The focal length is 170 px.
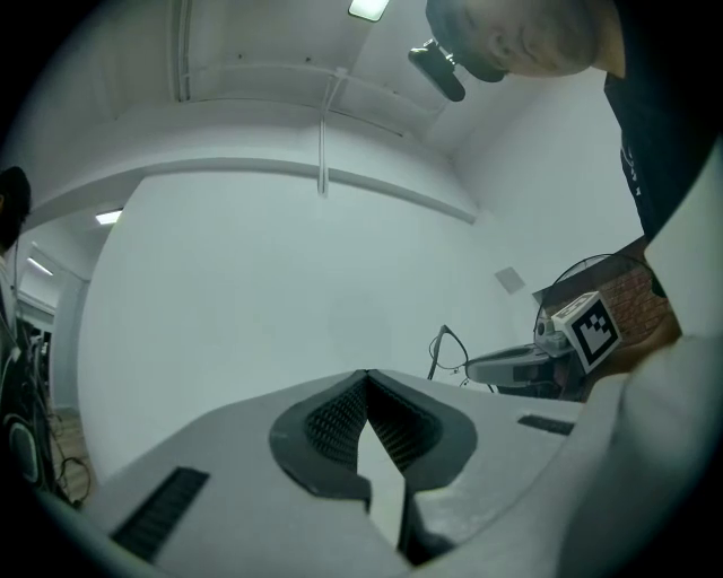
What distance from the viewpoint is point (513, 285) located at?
3.378ft

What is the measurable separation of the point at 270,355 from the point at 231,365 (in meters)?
0.122

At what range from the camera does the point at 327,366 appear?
49.5 cm

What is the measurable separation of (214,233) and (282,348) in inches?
19.60

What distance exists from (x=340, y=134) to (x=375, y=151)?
0.961ft

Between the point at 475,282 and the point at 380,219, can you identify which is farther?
the point at 475,282

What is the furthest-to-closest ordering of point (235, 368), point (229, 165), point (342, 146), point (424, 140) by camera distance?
point (424, 140) > point (342, 146) > point (229, 165) > point (235, 368)

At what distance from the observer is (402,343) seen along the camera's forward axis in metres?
0.620

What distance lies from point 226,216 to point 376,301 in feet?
2.267

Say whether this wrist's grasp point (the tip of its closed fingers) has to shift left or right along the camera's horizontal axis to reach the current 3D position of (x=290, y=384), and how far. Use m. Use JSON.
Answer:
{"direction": "left", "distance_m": 0.220}

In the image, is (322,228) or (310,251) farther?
(322,228)

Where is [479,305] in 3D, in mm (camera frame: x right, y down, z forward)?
(689, 113, 894)

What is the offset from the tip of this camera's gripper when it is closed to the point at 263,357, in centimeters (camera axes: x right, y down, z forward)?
(-29.9, 15.5, 32.7)

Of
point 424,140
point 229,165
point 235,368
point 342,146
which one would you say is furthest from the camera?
point 424,140

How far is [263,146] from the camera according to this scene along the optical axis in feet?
2.354

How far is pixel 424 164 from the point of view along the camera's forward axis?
1245mm

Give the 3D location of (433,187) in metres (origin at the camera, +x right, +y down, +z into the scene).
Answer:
(0.515, -0.726, 1.101)

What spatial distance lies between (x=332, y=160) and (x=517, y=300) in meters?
1.575

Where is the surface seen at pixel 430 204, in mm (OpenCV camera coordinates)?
(466, -563, 1064)

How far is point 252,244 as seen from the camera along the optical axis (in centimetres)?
54.5

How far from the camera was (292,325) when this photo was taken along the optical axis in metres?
0.503

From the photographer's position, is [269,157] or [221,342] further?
[269,157]

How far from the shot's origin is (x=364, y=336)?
57.7 centimetres

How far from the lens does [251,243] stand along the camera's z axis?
54.4 cm

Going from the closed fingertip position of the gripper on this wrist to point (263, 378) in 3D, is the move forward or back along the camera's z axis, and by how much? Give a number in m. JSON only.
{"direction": "forward", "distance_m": 0.304}

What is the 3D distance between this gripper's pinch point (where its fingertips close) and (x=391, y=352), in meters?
0.524

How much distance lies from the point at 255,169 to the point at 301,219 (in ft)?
1.332
